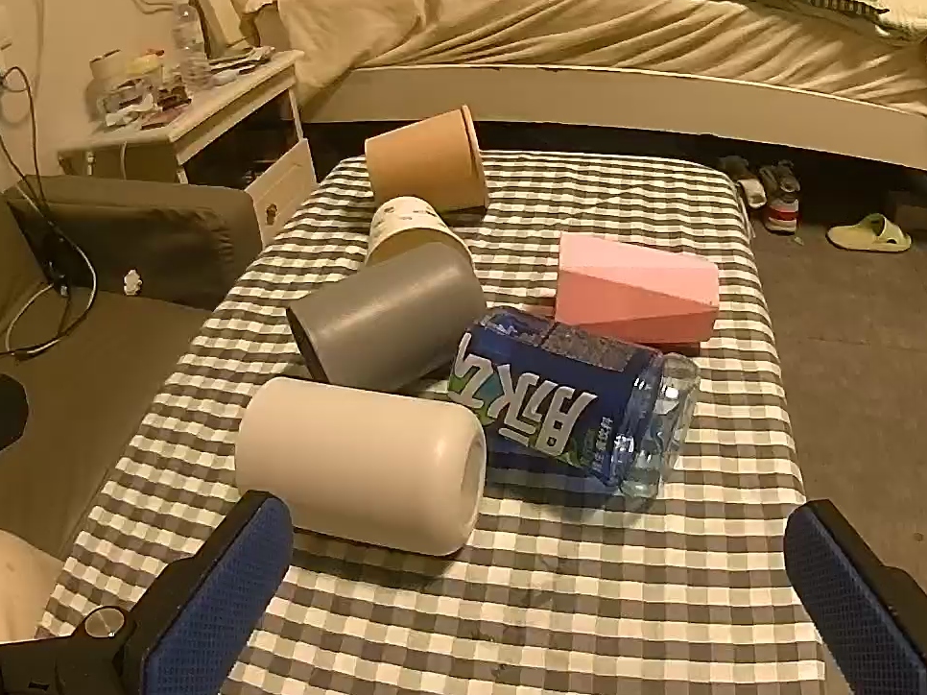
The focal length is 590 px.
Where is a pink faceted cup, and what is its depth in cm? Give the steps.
Pixel: (638, 289)
Edges: (558, 276), (718, 310)
Size in pixels = sqrt((718 - 558)**2 + (310 - 276)**2) = 164 px
True size ~ 9.6 cm
Depth = focal length * true size / size in pixels = 590 * 9.6 / 164 = 34.5 cm
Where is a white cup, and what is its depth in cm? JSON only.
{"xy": [358, 462], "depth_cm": 23.1}
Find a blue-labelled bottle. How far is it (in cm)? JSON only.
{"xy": [571, 409], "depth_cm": 25.9}
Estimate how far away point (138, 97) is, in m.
0.923
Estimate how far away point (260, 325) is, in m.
0.388
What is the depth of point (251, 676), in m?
0.210
